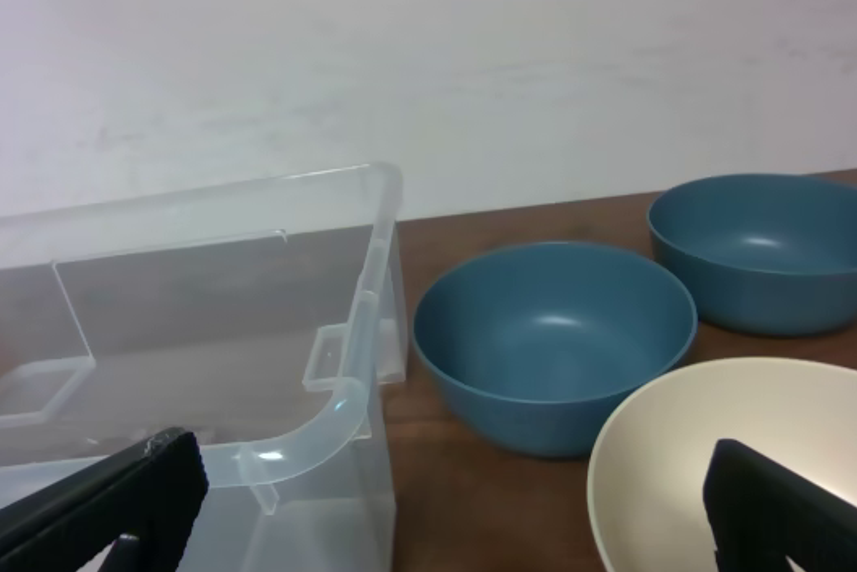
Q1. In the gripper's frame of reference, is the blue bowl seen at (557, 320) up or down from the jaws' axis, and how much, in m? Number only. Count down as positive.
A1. 0.117

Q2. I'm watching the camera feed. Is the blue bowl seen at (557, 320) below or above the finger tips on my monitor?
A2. Above.

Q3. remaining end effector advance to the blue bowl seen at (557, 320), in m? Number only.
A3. 0.277

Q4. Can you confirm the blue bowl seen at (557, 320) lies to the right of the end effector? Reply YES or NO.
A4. YES.

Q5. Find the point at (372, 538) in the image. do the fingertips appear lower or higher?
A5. Higher.

